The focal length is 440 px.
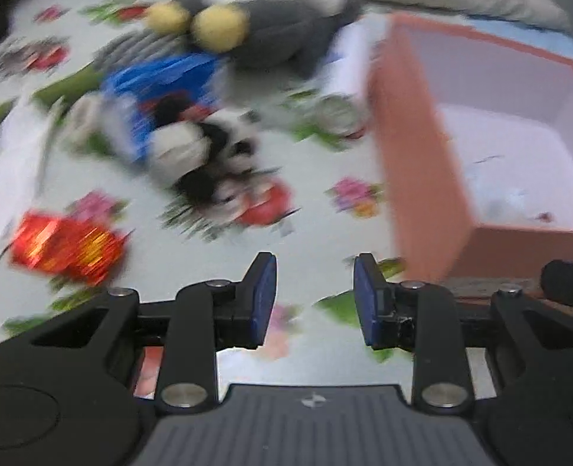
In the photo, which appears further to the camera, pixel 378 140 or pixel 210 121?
pixel 378 140

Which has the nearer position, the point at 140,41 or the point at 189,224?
the point at 189,224

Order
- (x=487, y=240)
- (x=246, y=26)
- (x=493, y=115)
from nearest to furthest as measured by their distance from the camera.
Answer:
(x=487, y=240), (x=246, y=26), (x=493, y=115)

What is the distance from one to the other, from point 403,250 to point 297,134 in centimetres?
18.4

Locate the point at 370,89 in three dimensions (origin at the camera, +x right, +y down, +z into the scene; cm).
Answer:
(10.7, -18.3, 53.9)

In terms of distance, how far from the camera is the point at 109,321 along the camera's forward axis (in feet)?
0.281

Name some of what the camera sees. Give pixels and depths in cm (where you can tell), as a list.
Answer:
- small panda plush (205, 157): 39.8 cm
- red foil wrapper (66, 245): 33.5 cm
- grey-and-white penguin plush (270, 18): 44.5 cm
- blue packet (167, 92)
- orange box (426, 157): 35.2 cm

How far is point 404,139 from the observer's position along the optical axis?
1.347ft

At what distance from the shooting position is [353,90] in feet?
1.525

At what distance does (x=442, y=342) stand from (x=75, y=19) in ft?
2.239

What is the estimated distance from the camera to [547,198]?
47.9 cm

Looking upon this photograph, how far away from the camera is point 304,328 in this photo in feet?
1.119

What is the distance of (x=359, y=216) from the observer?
424 mm

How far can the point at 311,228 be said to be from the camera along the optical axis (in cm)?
40.4

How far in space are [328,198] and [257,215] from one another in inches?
3.00

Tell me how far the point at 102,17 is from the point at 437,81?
0.503 m

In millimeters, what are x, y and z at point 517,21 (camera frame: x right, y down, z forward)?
(537, -475, 837)

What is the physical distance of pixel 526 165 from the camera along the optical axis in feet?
1.689
